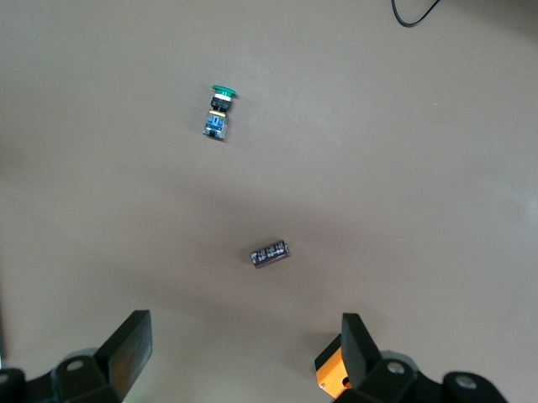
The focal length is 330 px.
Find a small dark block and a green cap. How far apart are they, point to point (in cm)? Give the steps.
Small dark block: at (275, 252), depth ≈ 55.1 cm
Green cap: at (227, 91), depth ≈ 49.9 cm
Gap across the image ≈ 26.5 cm
Depth gap = 55.1 - 49.9 = 5.2 cm
Straight-line distance = √(gap across the image² + depth gap²) = √(26.5² + 5.2²) = 27.0 cm
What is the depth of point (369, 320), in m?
0.595
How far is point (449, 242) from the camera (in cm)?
56.7
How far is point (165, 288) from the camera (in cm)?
58.8
